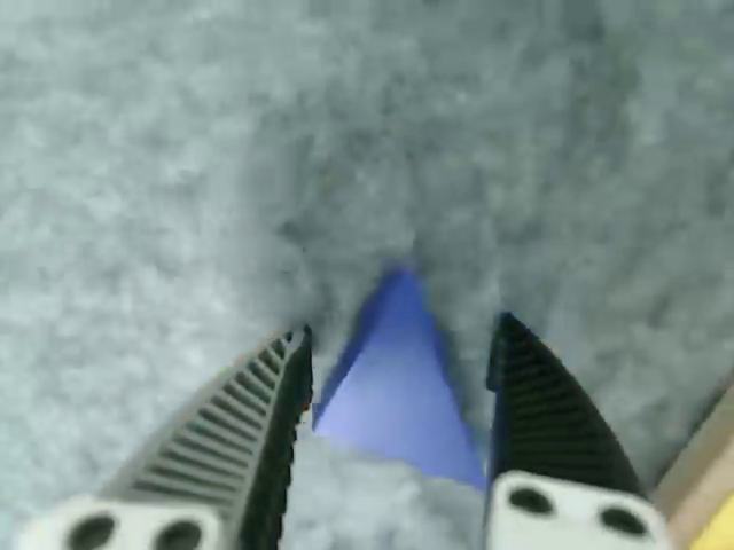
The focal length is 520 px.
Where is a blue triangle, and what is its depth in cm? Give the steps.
Location: (388, 406)
Edges: (314, 421), (446, 378)
Apparent size = √((446 - 314)² + (421 - 378)²) = 139 px
Real size ≈ 3.0 cm
Depth = focal length × real size / apparent size = 520 × 3.0 / 139 = 11.2 cm
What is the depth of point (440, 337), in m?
0.110
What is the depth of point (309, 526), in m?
0.136
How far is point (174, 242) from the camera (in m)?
0.100
